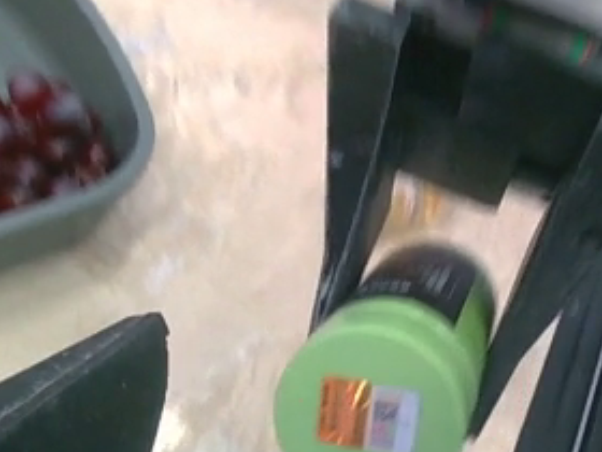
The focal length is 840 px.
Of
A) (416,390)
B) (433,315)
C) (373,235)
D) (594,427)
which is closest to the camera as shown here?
(416,390)

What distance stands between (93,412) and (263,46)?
539 millimetres

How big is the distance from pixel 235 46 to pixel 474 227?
220mm

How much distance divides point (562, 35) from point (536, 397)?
13.21 inches

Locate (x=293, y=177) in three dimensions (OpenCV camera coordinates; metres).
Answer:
(-0.003, -0.032, 0.564)

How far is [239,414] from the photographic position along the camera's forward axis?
452 mm

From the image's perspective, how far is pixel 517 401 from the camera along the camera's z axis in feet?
1.631

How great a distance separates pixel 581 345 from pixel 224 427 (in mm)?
241

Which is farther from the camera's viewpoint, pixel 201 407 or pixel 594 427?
pixel 594 427

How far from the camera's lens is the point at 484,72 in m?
0.231

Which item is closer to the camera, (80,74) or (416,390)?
(416,390)

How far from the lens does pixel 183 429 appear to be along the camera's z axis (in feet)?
1.445

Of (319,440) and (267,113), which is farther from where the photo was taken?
(267,113)

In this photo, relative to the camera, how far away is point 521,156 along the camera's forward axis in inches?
10.17

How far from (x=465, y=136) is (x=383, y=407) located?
97 millimetres

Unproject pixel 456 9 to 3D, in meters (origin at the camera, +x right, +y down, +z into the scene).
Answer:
(0.043, -0.060, 0.227)

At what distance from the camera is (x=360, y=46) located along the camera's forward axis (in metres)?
0.225

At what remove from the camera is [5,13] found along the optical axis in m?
0.575

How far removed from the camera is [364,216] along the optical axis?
256 mm

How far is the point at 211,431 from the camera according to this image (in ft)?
1.453

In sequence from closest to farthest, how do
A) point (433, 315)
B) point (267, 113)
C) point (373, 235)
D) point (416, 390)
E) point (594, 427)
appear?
point (416, 390), point (433, 315), point (373, 235), point (594, 427), point (267, 113)

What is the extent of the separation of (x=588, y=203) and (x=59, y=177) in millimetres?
321

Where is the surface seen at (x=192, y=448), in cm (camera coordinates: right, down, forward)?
(-5.2, 11.0, 43.5)
